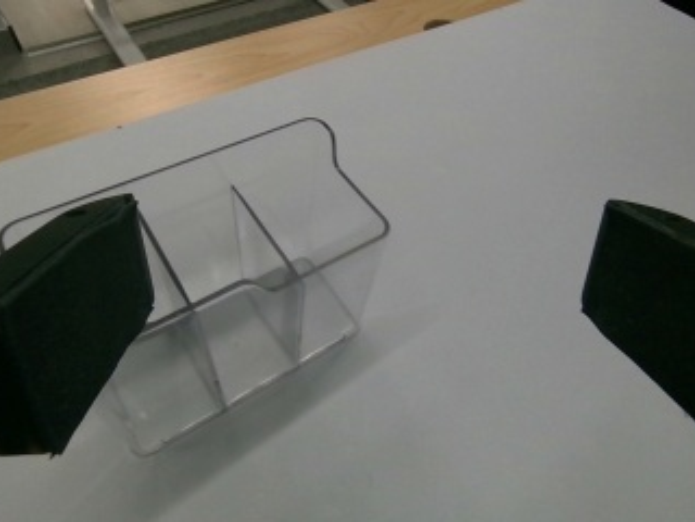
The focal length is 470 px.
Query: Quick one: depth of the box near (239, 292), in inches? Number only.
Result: 5.9
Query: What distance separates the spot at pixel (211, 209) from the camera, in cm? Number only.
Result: 20.6
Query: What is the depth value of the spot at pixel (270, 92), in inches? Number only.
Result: 14.7
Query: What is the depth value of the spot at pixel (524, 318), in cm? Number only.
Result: 27.5
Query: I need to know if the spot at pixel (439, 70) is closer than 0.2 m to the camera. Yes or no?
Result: no
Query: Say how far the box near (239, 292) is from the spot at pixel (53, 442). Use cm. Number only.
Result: 8.9
